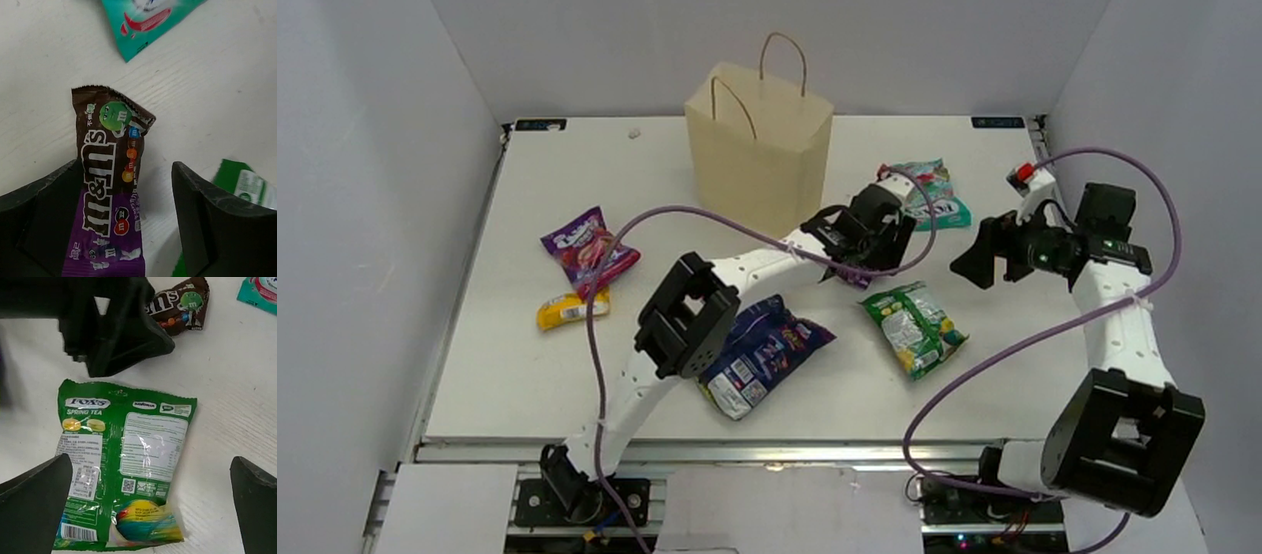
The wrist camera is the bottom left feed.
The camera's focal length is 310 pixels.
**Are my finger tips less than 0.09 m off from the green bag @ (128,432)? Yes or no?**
no

